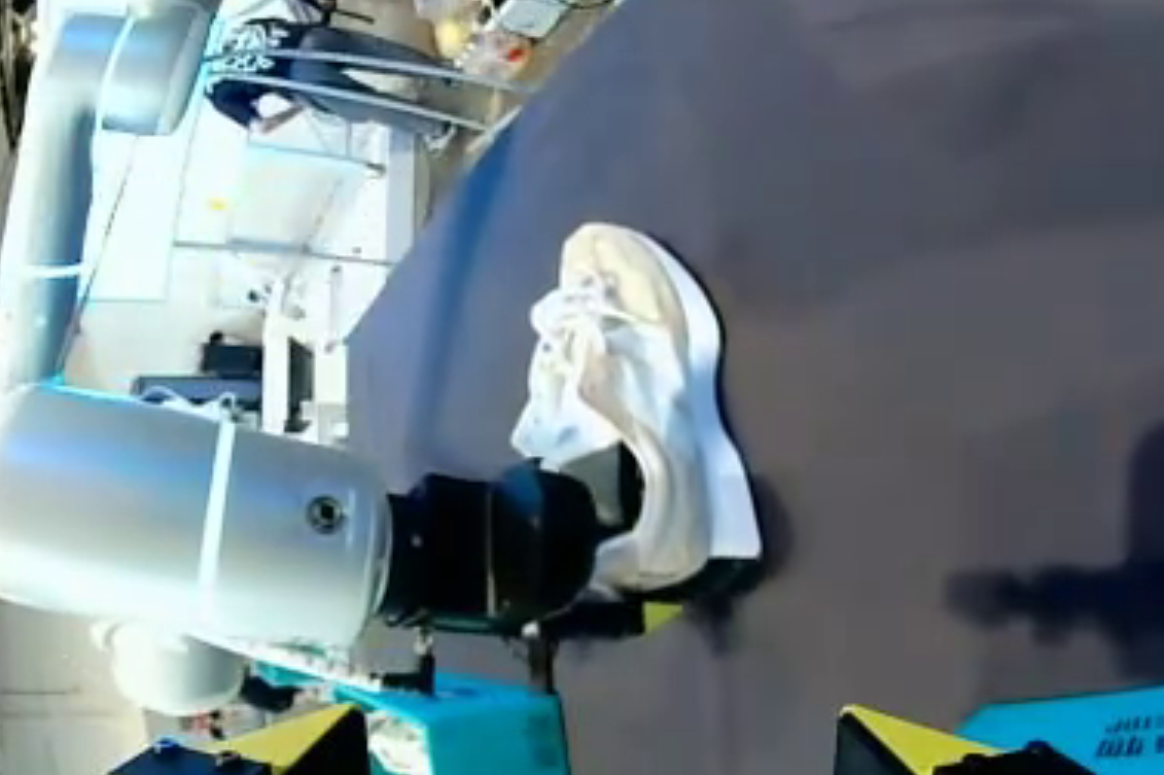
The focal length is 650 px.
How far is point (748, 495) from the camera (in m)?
0.418
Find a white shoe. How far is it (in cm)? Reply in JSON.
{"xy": [625, 362], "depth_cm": 39.7}
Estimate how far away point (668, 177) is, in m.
0.484
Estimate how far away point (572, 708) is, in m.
0.582
